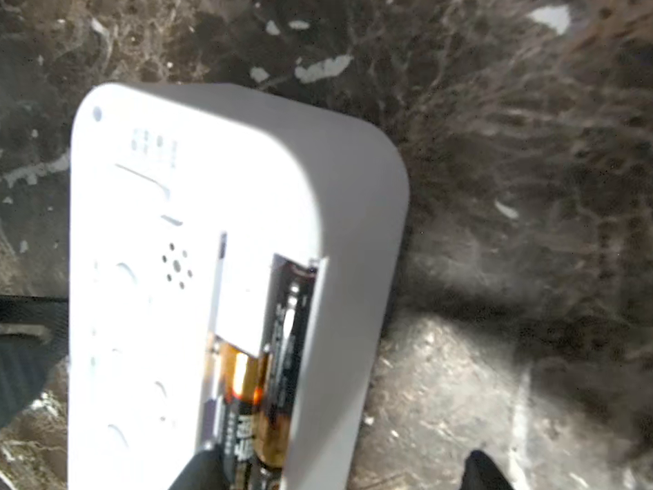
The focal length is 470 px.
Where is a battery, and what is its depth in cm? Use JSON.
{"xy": [294, 295], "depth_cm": 9.0}
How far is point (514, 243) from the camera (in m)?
0.111
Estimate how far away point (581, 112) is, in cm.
9.9
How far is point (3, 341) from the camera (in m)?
0.127
